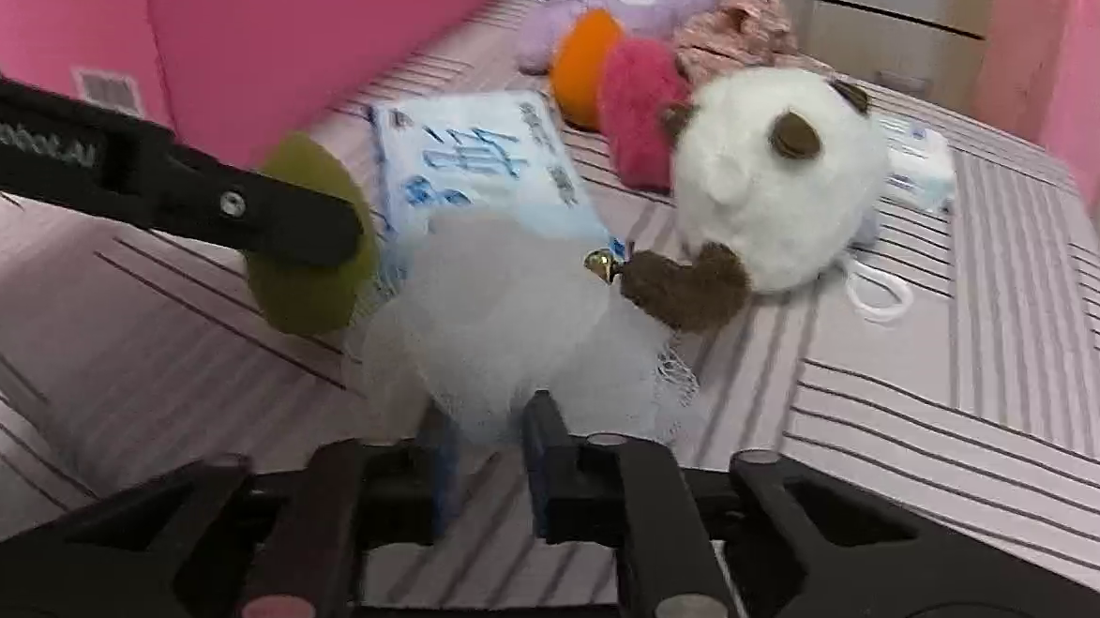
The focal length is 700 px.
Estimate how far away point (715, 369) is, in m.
0.21
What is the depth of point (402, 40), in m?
0.37
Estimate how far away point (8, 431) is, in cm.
18.3
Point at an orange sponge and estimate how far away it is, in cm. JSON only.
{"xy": [585, 46], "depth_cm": 29.5}
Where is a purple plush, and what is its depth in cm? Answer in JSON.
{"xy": [648, 12], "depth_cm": 35.7}
